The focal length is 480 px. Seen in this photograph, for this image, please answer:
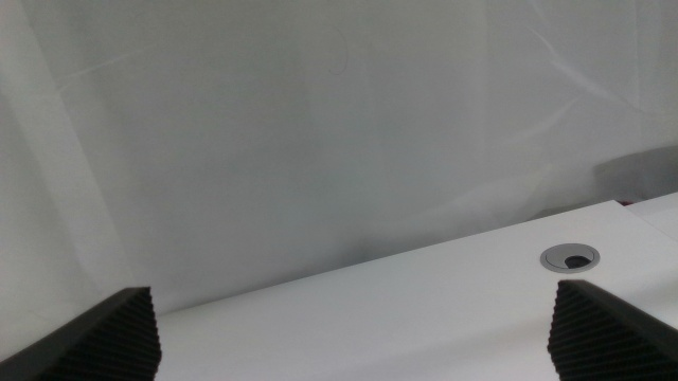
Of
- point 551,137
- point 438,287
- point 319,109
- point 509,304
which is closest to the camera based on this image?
point 509,304

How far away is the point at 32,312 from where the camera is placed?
611 millimetres

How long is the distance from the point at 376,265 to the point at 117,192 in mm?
325

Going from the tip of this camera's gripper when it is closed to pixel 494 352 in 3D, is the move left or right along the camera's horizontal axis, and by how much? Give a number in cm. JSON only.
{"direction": "right", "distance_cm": 13.0}

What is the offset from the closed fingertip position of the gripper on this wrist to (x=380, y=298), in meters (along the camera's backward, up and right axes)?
(-0.409, -0.085, 0.047)

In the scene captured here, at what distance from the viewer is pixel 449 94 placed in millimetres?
581

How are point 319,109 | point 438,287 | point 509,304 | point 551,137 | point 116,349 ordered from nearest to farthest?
point 116,349, point 509,304, point 438,287, point 319,109, point 551,137

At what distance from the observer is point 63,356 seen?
3.35 inches

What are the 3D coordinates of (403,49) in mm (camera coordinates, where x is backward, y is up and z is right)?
(-556, 167, 83)

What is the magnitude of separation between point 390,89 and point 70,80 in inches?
14.08

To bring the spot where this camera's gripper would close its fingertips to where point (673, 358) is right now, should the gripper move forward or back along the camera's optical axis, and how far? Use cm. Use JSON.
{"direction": "back", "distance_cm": 3.9}

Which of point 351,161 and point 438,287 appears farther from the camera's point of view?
point 351,161

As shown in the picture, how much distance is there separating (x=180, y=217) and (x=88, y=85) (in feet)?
0.59

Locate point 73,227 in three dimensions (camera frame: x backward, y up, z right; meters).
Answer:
(-0.579, -0.041, -0.310)

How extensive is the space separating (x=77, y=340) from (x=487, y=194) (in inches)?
23.56

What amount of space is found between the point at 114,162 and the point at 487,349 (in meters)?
0.45

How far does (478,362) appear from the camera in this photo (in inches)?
15.83

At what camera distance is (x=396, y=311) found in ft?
1.63

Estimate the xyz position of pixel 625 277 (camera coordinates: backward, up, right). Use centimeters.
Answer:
(-45.2, -8.0, 27.7)

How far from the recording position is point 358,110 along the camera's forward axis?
0.57 meters

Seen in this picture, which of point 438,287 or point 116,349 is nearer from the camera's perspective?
point 116,349

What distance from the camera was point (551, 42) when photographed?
58.1 centimetres

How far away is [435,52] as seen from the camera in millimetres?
562

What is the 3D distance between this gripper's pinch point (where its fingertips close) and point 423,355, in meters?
0.34

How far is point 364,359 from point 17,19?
0.49 metres

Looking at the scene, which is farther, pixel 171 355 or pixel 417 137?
pixel 417 137

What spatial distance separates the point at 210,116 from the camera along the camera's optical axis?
555 millimetres
